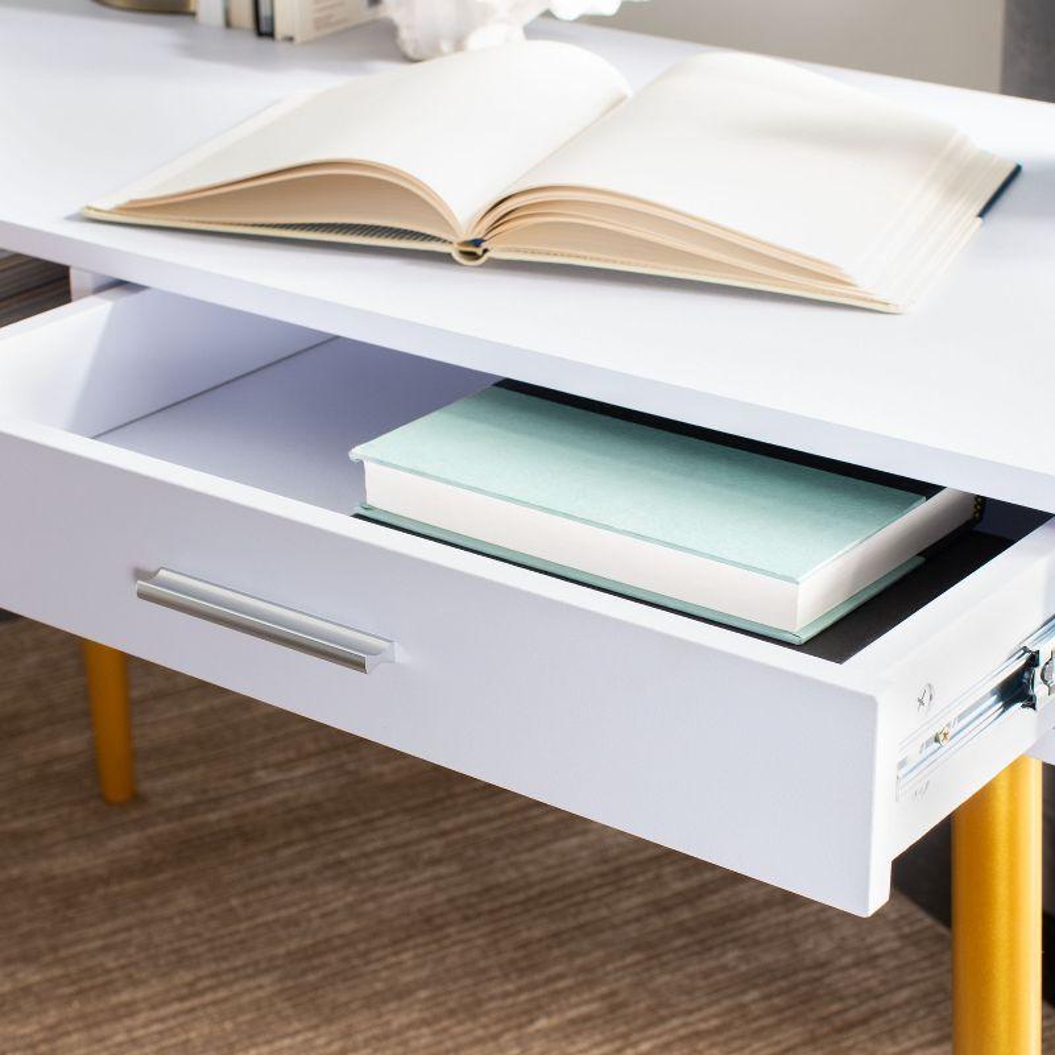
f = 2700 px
Q1. Decide: the open book at pixel (599, 173) or the mint green hardcover book at pixel (653, 508), larger in actual size.
A1. the open book

Q2. distance the mint green hardcover book at pixel (653, 508) and the open book at pixel (599, 173)
I need it in millimeters.
A2. 132 millimeters

